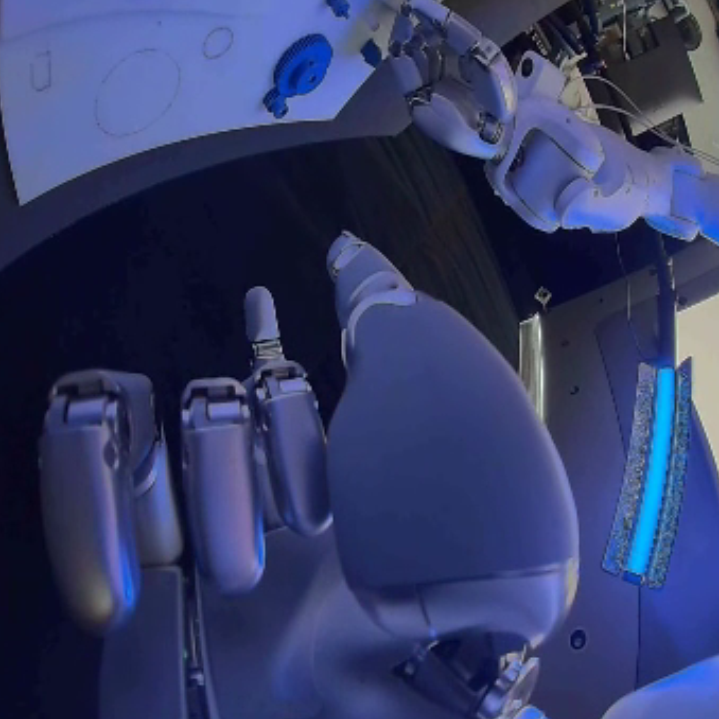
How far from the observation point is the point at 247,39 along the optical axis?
0.489 ft

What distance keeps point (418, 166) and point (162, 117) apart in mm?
1843

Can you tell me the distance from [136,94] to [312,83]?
164 millimetres

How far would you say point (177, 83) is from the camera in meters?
0.140

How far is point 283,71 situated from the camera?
0.197 m

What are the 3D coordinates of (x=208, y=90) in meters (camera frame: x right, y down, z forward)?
(-0.117, -0.173, 0.168)

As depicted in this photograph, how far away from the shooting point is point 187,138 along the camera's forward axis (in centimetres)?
20.4

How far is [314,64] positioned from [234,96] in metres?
0.077

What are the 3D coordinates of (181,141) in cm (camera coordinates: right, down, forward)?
(-16.0, -16.0, 19.9)

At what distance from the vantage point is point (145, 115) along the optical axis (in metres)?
0.140

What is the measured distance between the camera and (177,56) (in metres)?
0.121

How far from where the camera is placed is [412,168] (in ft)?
5.226

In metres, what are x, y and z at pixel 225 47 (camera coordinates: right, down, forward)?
(-0.093, -0.180, 0.143)

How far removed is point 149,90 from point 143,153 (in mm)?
63

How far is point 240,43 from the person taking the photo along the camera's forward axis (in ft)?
0.490

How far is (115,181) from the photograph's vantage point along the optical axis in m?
0.168
